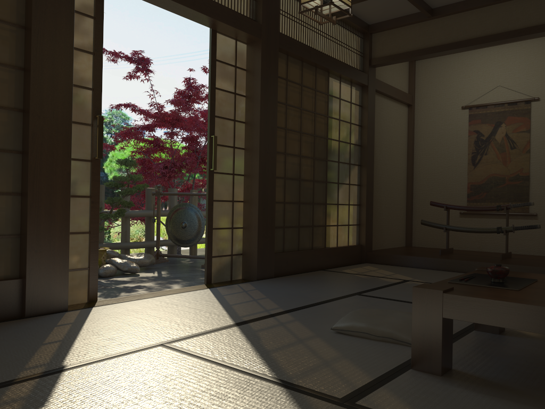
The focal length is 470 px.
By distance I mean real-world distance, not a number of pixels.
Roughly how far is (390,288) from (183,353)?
2.33m

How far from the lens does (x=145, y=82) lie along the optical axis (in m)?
10.4

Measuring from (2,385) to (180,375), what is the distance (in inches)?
25.3

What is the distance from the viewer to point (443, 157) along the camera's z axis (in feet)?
22.1

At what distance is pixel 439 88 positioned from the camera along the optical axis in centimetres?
680

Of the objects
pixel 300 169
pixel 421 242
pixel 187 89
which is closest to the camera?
pixel 300 169

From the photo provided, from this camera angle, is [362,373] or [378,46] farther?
[378,46]

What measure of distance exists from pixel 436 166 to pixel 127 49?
7.01m

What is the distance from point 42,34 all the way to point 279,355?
2312 mm

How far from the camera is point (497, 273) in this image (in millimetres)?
2168

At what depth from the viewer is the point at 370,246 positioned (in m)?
6.03

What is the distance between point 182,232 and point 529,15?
184 inches

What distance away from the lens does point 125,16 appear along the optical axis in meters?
10.1

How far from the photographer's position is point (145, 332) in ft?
8.17

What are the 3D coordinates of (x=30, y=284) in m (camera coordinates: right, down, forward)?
(-1.43, 0.47, 2.79)

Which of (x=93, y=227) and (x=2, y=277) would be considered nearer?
(x=2, y=277)

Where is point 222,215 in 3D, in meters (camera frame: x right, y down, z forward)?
(-0.46, 0.10, 4.28)

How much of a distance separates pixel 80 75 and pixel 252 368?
92.6 inches

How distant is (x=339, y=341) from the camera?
241 centimetres

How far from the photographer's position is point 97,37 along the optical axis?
331cm

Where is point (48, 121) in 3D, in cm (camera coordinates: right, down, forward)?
(-136, -50, 286)

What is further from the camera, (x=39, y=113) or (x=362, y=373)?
(x=39, y=113)

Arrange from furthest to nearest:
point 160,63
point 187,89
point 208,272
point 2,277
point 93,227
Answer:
1. point 160,63
2. point 187,89
3. point 208,272
4. point 93,227
5. point 2,277
